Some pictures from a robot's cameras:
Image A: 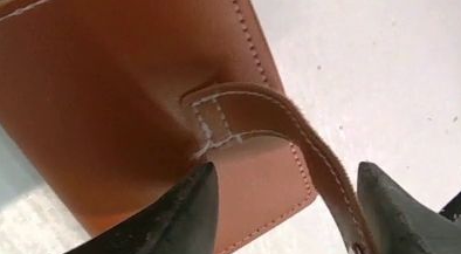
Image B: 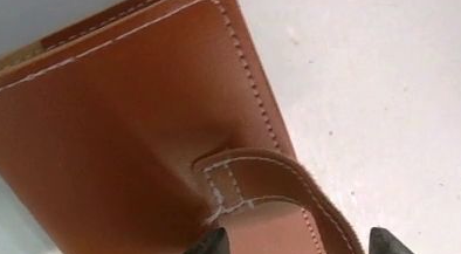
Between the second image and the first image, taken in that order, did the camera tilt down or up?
Down.
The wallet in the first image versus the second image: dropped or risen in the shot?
Risen.
